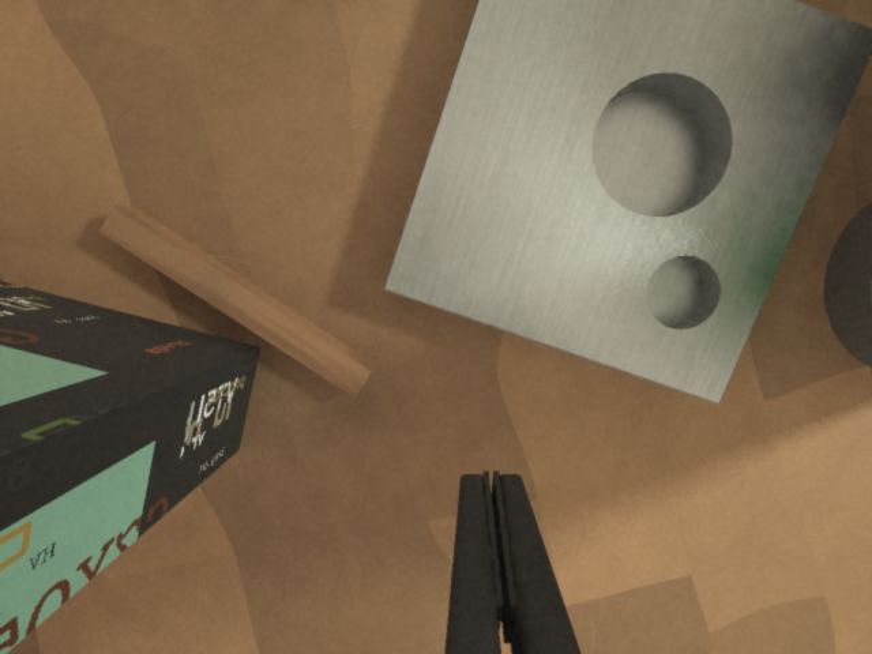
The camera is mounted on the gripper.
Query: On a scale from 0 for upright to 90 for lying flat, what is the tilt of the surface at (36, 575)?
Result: Around 0°
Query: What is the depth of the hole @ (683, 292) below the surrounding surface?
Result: Around 8 mm
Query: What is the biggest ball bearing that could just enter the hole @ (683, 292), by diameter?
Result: Around 19 mm
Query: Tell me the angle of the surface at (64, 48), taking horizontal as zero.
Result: Around 0°
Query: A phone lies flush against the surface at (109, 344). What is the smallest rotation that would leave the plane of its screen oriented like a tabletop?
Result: Around 90°
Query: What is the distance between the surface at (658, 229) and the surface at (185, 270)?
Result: Around 127 mm
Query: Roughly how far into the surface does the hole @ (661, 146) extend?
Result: Around 11 mm
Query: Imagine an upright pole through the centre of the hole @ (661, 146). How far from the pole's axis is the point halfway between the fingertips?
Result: Around 87 mm
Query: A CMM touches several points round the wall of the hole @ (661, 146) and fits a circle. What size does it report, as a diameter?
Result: Around 35 mm
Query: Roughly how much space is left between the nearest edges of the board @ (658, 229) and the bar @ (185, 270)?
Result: Around 22 mm
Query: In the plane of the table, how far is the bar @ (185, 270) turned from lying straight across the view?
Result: Around 34°
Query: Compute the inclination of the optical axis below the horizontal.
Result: Around 83°
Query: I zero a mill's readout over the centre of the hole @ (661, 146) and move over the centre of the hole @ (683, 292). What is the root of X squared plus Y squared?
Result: Around 38 mm
